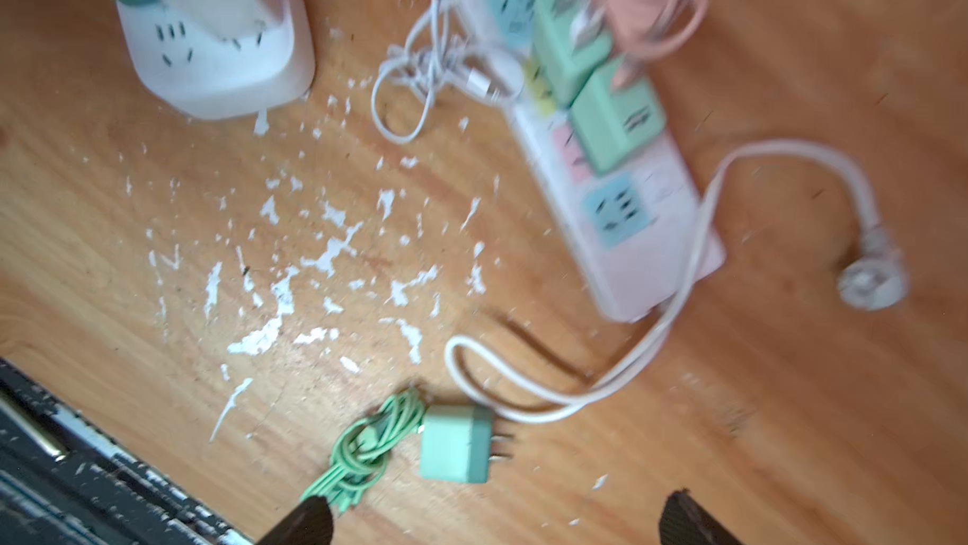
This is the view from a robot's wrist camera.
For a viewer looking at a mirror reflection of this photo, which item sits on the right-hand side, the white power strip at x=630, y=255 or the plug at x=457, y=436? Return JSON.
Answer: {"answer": "the plug"}
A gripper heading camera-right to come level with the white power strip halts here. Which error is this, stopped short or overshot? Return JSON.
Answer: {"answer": "stopped short"}
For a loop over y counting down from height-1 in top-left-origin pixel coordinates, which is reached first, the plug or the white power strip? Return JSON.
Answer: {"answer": "the plug"}
